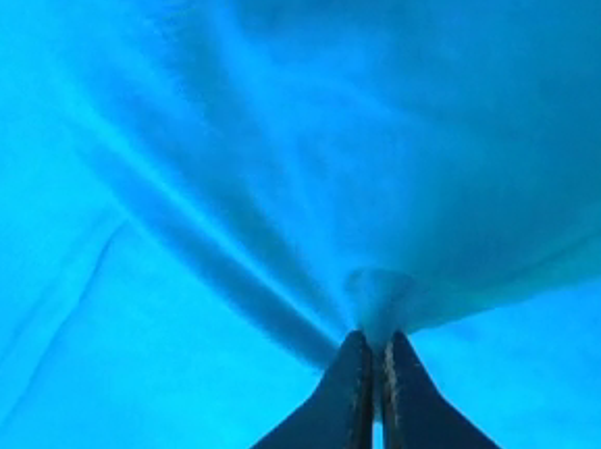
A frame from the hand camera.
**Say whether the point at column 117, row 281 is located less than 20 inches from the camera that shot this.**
Yes.

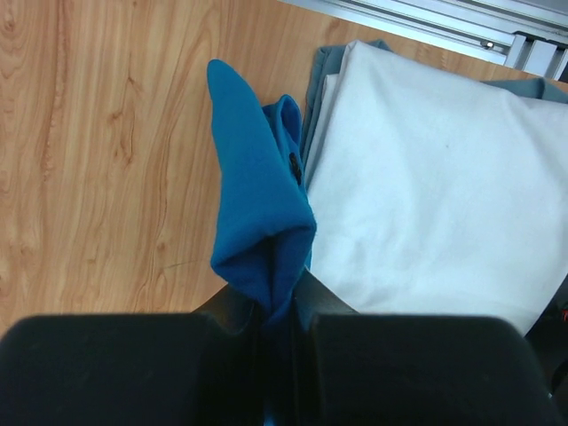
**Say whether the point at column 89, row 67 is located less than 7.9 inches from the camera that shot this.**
No.

